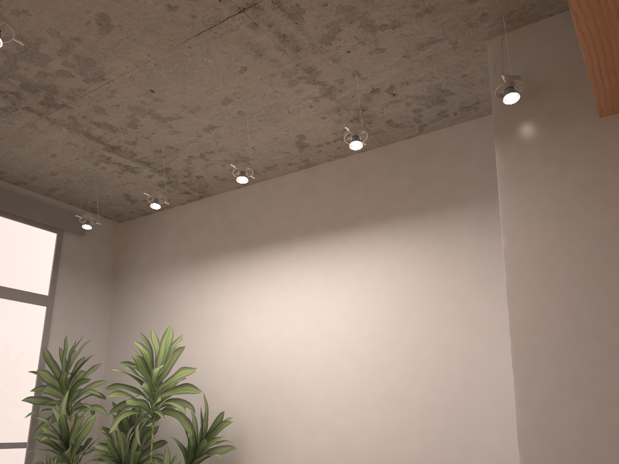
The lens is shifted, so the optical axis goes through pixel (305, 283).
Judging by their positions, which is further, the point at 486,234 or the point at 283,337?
the point at 283,337

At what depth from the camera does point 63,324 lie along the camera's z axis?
4.87 m

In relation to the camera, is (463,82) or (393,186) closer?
(463,82)

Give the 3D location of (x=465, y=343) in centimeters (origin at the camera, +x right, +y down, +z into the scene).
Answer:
(97, 36, 322)

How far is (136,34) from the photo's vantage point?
279cm

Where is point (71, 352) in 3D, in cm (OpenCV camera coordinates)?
(-189, 55, 430)

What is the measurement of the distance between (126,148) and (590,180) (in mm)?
3110

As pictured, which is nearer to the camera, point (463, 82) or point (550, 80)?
point (550, 80)

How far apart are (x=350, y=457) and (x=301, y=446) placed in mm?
390

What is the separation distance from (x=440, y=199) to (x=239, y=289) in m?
1.77

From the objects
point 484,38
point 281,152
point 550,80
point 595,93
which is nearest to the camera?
point 595,93

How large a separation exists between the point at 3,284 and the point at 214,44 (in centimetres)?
291

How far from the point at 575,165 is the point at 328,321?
1.94 meters

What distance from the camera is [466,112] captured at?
3428 millimetres

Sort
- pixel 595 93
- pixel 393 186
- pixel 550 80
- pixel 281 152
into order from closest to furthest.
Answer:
pixel 595 93, pixel 550 80, pixel 393 186, pixel 281 152

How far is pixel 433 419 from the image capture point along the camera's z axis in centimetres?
323

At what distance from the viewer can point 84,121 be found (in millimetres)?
3619

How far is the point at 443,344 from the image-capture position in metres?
3.30

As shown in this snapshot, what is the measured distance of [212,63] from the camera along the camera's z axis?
9.84 feet

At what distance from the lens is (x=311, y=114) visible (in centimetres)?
348

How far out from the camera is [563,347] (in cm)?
226

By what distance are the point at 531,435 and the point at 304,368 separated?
6.09 feet

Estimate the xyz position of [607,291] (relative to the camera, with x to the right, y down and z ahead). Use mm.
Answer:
(1250, 32, 2212)
